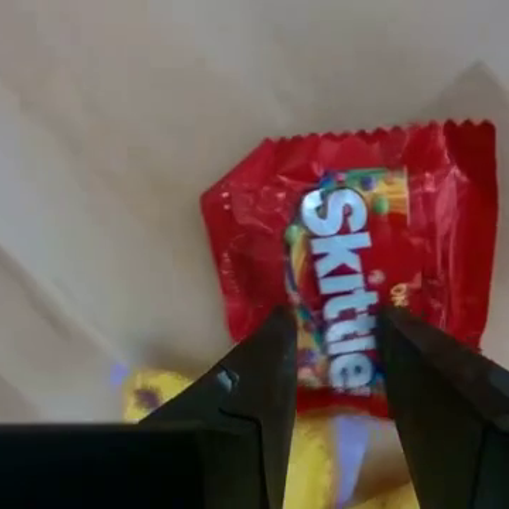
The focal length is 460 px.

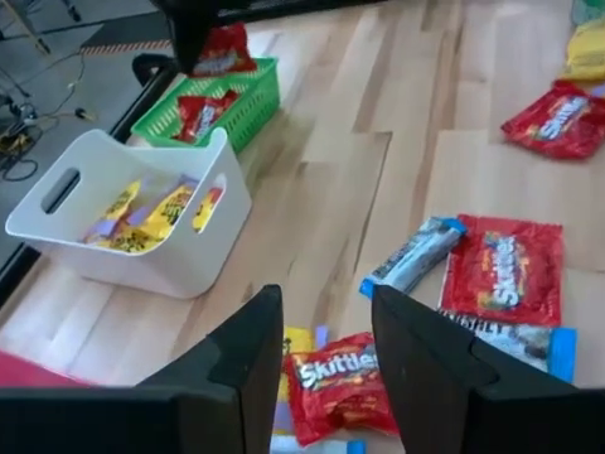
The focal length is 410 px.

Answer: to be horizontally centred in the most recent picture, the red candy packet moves left.
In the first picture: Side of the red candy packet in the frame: right.
